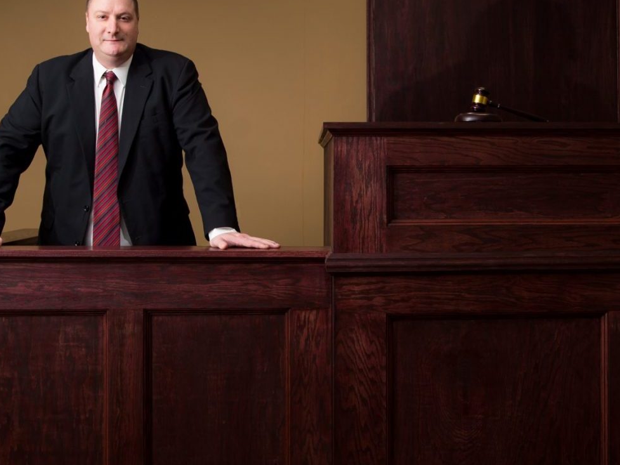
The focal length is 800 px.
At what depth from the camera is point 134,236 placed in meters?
2.32

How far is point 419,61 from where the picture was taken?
11.3 ft

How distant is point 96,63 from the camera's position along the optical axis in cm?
238

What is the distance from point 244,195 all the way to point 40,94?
1.23 m

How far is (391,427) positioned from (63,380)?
758 mm

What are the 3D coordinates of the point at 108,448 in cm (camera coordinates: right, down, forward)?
(-46, 49, 185)

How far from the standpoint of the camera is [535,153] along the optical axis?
72.5 inches

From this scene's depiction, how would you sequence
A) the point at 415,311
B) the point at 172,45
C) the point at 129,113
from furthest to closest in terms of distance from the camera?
the point at 172,45 → the point at 129,113 → the point at 415,311

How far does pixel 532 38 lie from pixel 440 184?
1.91m

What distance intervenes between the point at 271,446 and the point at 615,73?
2484 millimetres

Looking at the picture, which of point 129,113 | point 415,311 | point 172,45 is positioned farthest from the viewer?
point 172,45

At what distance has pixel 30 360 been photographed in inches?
73.1

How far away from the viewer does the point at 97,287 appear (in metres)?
1.86

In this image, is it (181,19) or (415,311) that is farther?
(181,19)

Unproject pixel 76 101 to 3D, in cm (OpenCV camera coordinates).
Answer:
(-67, -38, 232)

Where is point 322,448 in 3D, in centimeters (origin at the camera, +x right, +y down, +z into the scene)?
(3, 50, 186)

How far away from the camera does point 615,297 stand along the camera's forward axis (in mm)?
1845

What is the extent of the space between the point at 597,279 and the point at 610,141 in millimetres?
322

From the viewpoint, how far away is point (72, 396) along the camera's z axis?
185cm

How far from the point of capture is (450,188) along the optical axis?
1.85 m

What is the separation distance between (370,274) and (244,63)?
1813 mm

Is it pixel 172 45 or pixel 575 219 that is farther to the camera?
pixel 172 45

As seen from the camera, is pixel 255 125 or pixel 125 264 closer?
pixel 125 264
